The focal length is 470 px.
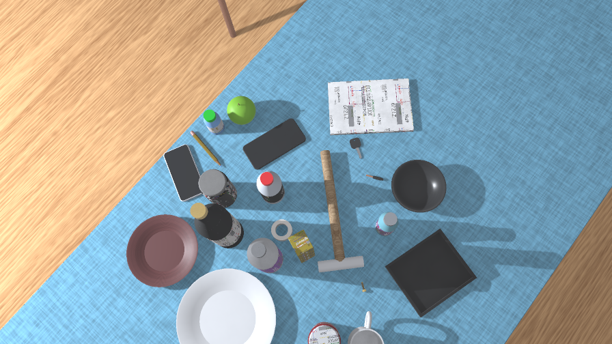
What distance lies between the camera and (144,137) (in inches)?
80.76

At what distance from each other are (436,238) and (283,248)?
37.9 centimetres

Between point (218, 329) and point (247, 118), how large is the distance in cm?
52.7

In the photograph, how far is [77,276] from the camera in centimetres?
117.9

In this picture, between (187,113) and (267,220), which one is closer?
(267,220)

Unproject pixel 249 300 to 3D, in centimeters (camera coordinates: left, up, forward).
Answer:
(13.6, -31.1, 114.3)

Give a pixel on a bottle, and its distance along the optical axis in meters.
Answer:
[213,122], 1.199 meters

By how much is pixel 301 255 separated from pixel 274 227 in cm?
17.2

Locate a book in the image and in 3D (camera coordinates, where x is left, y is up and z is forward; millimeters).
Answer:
(369, 106), at (-170, 174, 1260)

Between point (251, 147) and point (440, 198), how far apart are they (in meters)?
0.500

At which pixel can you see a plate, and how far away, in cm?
(226, 310), 113.9 cm

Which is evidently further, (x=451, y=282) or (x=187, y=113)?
(x=187, y=113)

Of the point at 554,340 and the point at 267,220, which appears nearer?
the point at 267,220

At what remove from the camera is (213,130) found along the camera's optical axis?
48.44 inches

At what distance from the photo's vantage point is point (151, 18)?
2.213 metres

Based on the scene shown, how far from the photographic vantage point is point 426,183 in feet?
3.950

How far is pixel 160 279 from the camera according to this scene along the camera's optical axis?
1156mm

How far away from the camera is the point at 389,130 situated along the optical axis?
1.240 m

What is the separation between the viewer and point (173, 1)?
2.232 metres

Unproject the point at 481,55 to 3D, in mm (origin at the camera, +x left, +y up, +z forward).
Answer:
(-482, 320, 1300)
